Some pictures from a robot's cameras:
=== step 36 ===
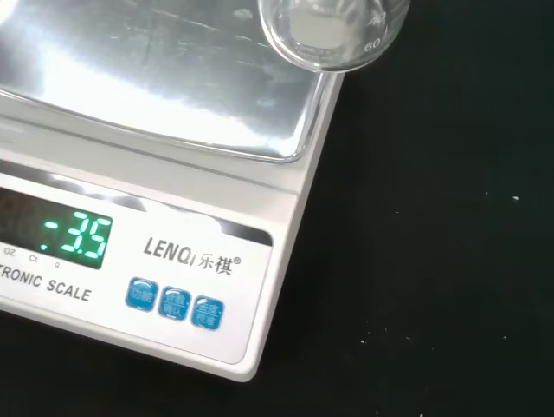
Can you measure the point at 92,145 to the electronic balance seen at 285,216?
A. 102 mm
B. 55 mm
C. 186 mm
A.
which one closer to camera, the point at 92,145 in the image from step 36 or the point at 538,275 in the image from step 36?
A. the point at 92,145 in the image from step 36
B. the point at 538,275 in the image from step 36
A.
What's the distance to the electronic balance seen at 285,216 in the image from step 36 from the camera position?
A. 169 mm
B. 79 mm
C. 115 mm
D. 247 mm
D.
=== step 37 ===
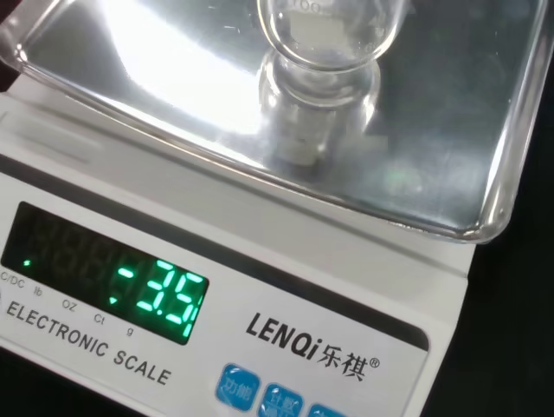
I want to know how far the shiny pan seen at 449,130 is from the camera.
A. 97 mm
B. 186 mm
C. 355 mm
B.
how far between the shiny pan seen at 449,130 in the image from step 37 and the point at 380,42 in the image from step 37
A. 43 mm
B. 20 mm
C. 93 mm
A.
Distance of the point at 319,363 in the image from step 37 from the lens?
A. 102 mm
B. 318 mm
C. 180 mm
C.
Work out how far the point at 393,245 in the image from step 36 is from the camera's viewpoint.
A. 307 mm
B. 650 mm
A.
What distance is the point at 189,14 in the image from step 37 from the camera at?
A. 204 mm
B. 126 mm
A.
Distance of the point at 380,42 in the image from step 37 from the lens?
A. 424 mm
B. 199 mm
B.
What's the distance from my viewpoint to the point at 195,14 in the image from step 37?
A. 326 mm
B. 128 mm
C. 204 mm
C.
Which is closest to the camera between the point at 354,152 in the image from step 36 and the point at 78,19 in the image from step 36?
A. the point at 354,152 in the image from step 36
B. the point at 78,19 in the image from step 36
B.
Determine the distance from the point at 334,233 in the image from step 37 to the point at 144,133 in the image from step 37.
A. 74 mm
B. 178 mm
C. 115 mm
A.
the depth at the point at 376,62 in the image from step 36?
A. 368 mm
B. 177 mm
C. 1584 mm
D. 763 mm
A.
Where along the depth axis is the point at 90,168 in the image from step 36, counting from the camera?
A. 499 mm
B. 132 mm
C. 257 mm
C.
